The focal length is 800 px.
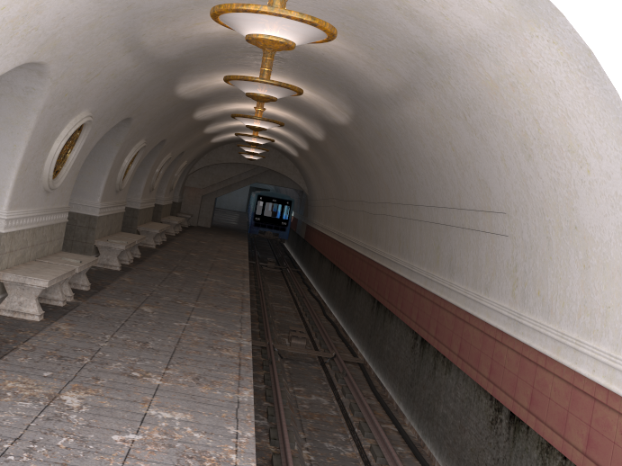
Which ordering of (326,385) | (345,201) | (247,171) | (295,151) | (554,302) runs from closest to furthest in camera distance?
(554,302)
(326,385)
(345,201)
(295,151)
(247,171)

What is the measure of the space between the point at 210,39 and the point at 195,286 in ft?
19.1

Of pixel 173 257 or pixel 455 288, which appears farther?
pixel 173 257

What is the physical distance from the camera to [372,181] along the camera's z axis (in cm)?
1632

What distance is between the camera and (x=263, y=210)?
1694 inches

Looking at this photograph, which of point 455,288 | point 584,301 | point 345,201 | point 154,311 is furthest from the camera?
point 345,201

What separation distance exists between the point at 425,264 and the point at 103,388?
20.7 ft

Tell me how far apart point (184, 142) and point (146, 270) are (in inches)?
316

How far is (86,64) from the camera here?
29.1 feet

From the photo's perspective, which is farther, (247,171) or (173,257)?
(247,171)

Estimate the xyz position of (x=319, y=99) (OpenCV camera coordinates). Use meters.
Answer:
(0.15, -2.47, 14.65)

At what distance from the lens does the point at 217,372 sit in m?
8.46

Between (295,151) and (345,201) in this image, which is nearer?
(345,201)

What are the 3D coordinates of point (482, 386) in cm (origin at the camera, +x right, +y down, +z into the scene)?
(183, 165, 883)

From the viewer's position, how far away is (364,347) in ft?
55.1

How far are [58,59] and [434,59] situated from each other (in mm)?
3809

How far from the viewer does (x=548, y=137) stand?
21.7 ft

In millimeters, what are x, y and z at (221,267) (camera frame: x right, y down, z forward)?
(-2166, 841, 19361)

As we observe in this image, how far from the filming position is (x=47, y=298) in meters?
10.5

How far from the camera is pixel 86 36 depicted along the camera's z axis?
795 centimetres

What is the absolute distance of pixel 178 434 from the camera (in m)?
6.19

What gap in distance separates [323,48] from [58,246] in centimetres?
520

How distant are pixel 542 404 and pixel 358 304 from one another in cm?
1120
